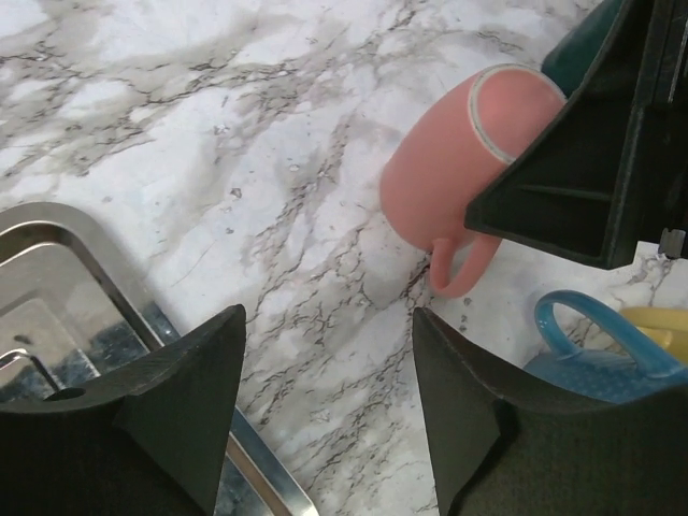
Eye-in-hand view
> Quick one: is the gripper right or left of the shiny metal tray at pixel (80, 316) in the frame?
right
> To put the pink mug at the shiny metal tray at pixel (80, 316), which way in the frame must it move? Answer with up or down.
down
> Does the pink mug have to shift right or left so it's in the horizontal middle of the photo?
left
